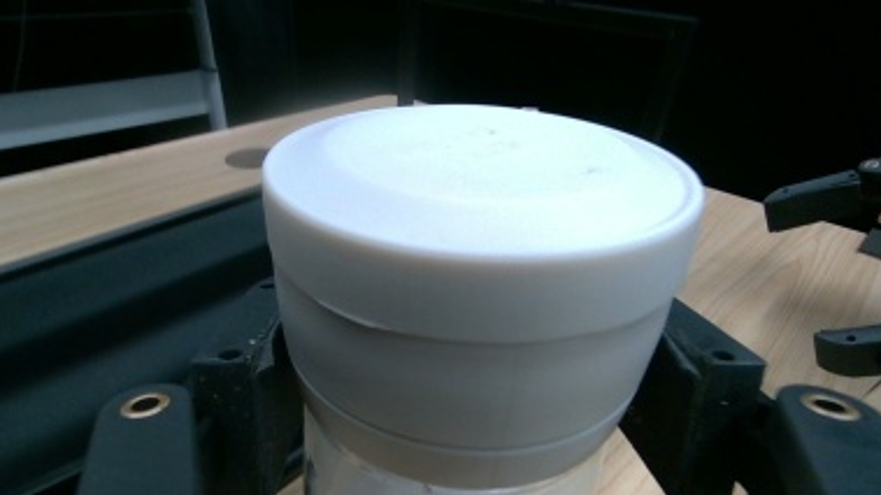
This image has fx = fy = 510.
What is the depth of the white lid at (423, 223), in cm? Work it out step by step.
Real size ≈ 5.0 cm
Endpoints: (268, 223), (693, 223)
Size in the image = 693 - 268 = 425 px
Depth = focal length · real size / size in the image = 510 · 5.0 / 425 = 6.0 cm
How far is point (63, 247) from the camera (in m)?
0.286
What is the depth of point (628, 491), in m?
0.197
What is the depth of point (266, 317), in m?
0.084
